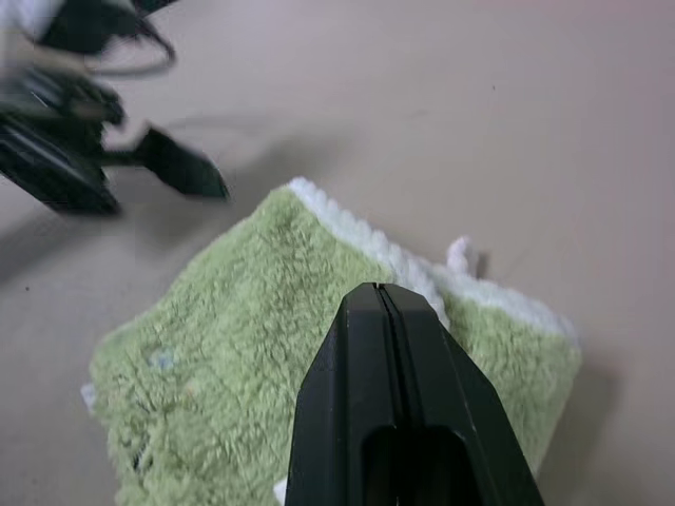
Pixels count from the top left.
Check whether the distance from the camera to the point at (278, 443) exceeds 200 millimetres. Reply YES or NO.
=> NO
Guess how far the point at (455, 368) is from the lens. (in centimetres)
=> 6.6 centimetres
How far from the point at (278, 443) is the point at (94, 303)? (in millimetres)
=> 147 millimetres
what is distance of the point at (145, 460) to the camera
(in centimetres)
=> 12.7 centimetres
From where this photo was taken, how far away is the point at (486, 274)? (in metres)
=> 0.179 metres
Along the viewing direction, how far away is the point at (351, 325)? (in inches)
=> 2.8 inches
